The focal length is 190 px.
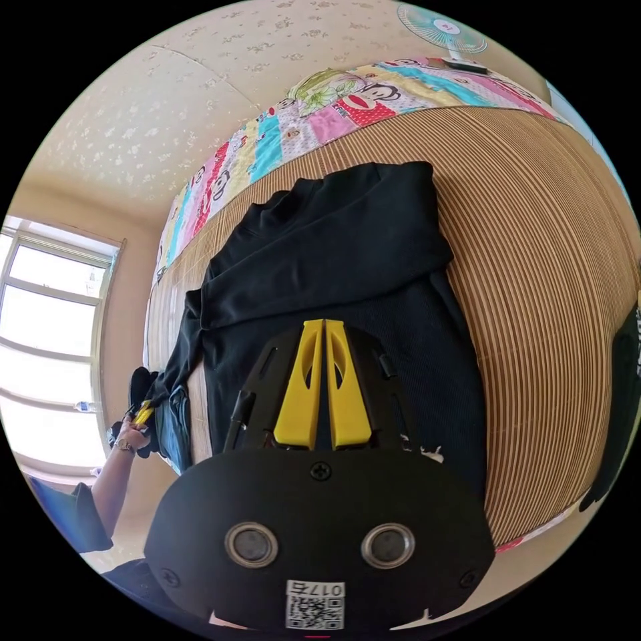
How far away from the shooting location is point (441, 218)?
19.2 cm

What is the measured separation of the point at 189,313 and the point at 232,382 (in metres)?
0.24

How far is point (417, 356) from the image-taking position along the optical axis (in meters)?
0.18

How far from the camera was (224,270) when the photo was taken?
38.0 centimetres

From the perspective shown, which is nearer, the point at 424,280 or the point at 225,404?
the point at 424,280

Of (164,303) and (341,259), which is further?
(164,303)

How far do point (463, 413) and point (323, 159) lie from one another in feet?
1.66

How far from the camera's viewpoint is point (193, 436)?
411mm

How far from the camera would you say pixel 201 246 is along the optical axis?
51.2 cm

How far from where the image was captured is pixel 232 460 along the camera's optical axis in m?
0.04

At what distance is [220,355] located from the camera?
344mm

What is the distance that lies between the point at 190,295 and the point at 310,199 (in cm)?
36.2

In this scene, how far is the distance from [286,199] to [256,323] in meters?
0.23

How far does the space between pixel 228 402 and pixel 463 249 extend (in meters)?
0.45

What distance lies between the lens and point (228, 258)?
38.0cm

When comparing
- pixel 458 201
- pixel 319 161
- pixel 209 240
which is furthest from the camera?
pixel 209 240

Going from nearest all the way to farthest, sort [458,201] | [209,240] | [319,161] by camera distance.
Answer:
[458,201] < [319,161] < [209,240]

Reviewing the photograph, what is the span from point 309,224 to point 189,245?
1.944 feet

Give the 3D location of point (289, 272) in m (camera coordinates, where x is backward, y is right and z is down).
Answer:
(-0.288, -0.046, -0.087)

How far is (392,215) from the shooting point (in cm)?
20.0

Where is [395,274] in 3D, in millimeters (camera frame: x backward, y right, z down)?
(-201, 89, -61)

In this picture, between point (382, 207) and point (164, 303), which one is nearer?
point (382, 207)

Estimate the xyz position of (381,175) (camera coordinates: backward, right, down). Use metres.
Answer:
(-0.224, 0.098, -0.236)
